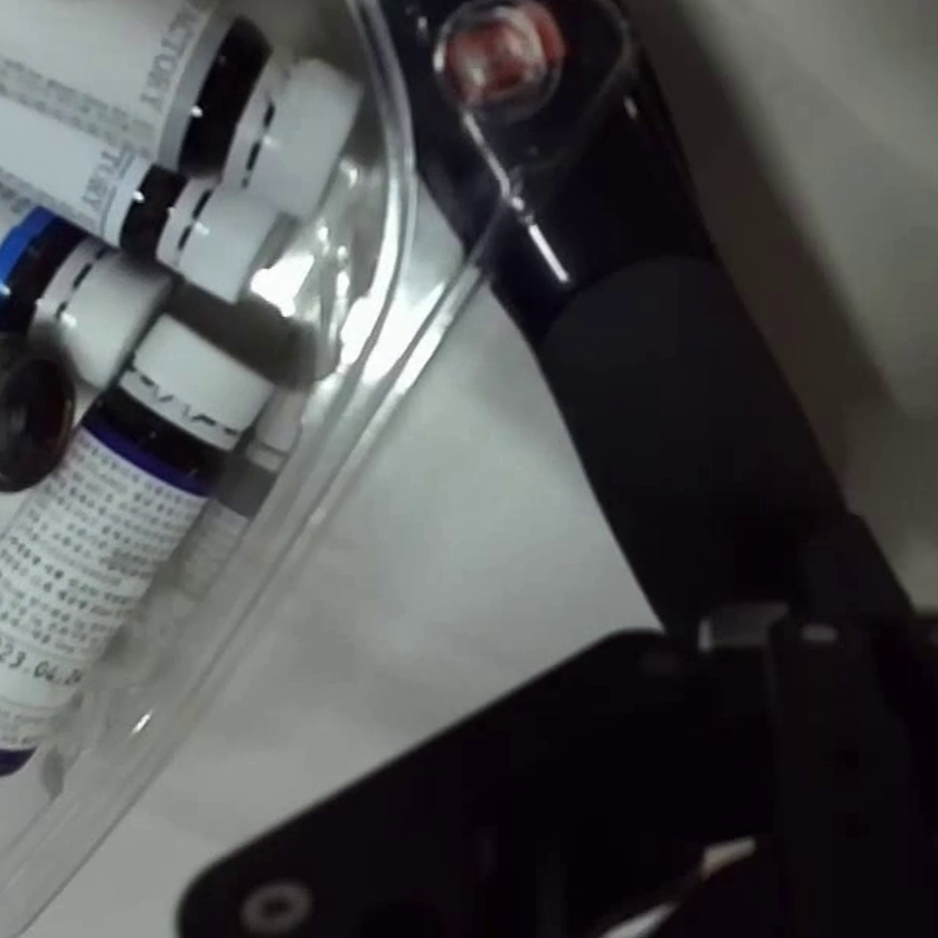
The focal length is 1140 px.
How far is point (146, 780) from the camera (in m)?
0.233
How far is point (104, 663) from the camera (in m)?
0.223
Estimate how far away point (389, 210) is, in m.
0.192
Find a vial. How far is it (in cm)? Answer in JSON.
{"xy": [95, 533], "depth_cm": 18.3}
